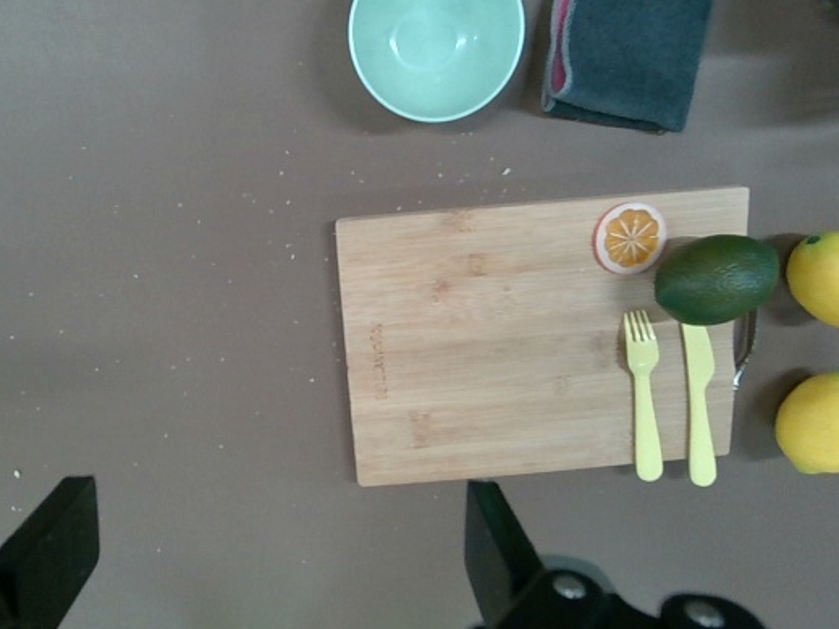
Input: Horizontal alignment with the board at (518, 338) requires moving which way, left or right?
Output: right
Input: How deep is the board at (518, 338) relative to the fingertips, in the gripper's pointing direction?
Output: 34.9 cm
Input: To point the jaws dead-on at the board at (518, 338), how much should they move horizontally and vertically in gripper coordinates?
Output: 17.0 cm right, 4.0 cm down
